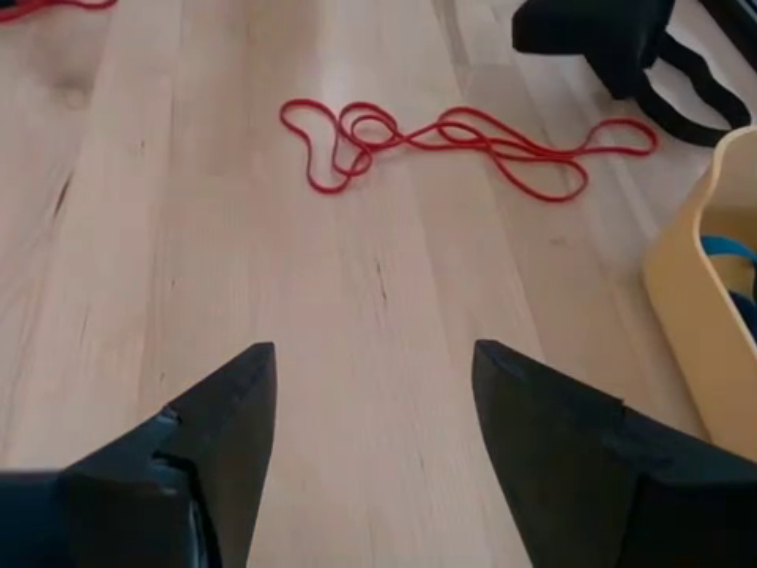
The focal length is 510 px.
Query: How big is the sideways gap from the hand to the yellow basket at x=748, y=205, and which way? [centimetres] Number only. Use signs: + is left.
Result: -20.7
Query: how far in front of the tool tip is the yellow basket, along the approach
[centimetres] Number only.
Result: 15.9
